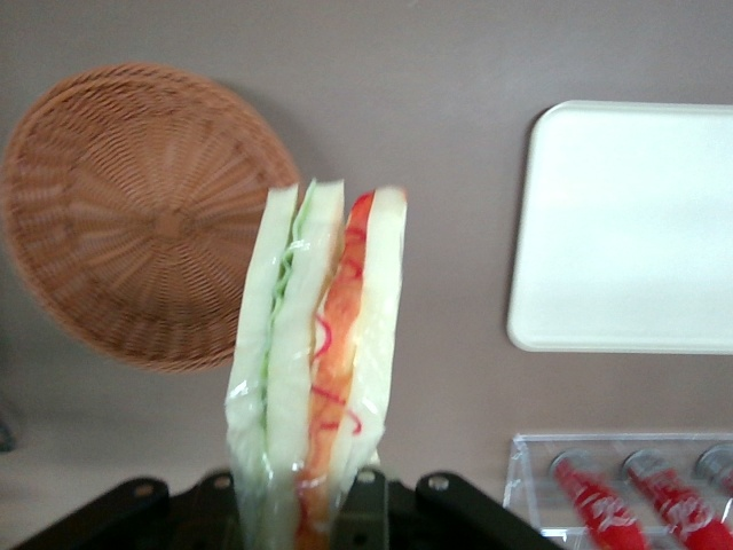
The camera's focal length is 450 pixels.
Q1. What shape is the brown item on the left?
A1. Round, like a shallow bowl

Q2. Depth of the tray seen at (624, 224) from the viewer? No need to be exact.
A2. 476 mm

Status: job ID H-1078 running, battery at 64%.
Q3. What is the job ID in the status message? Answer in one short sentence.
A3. The job ID is H-1078.

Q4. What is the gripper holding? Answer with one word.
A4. Sandwich

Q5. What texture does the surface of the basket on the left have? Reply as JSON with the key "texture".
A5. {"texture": "woven"}

